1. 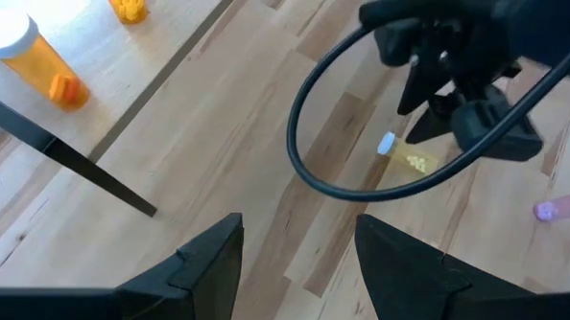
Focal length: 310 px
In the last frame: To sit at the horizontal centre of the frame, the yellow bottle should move right.
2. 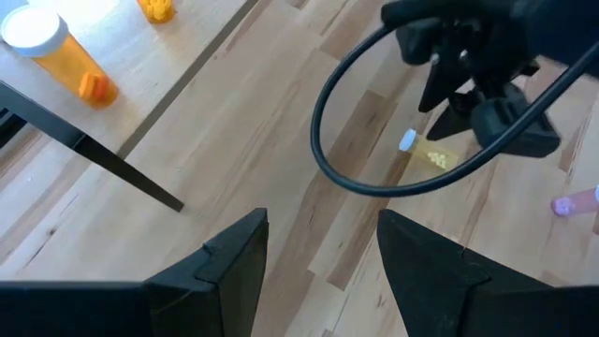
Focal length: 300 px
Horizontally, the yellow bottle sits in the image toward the left.
